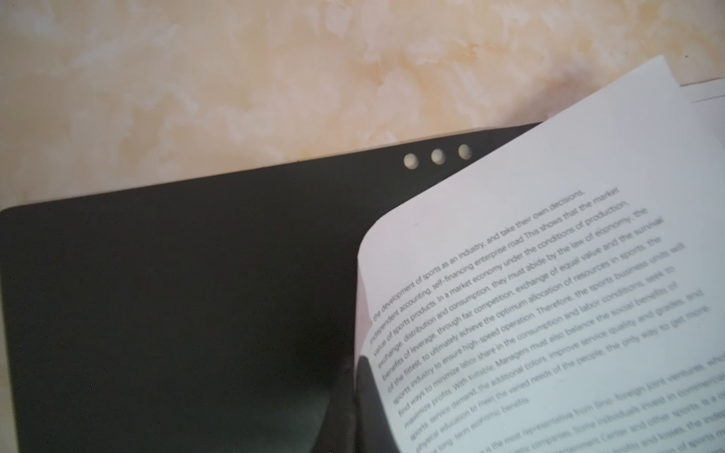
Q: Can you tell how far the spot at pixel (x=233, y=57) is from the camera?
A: I'd estimate 128 mm.
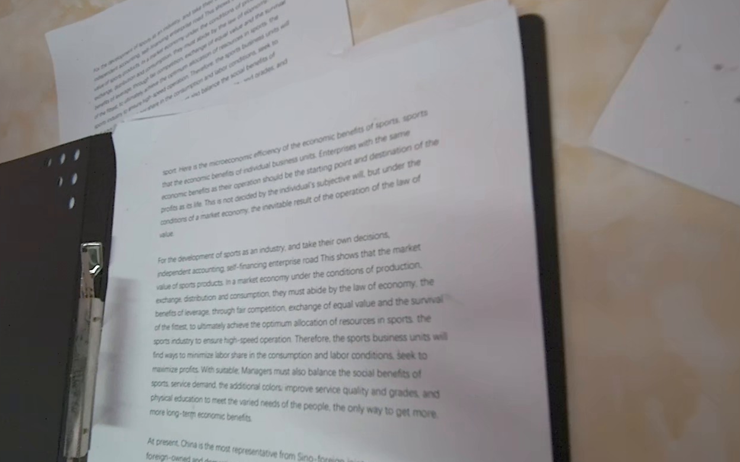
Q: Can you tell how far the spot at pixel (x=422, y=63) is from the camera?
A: I'd estimate 175 mm.
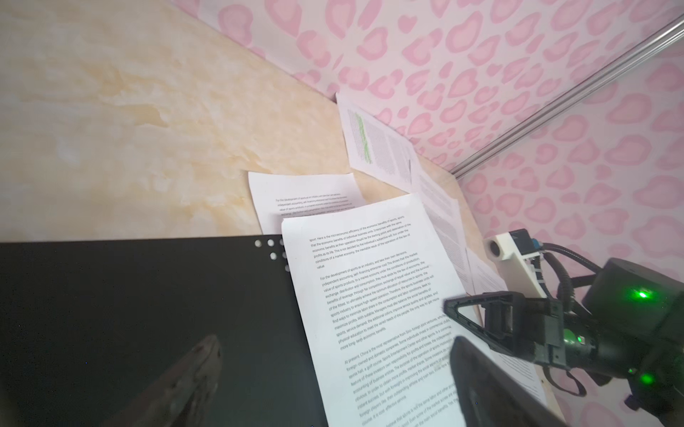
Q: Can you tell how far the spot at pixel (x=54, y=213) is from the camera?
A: I'd estimate 175 mm.
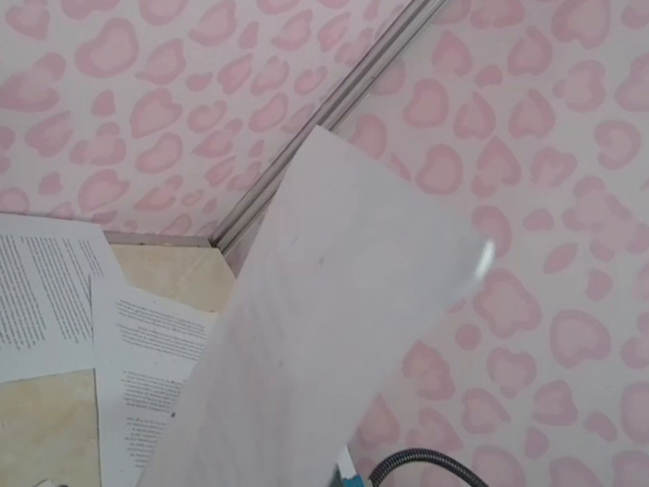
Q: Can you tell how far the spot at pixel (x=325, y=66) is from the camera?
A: I'd estimate 842 mm.
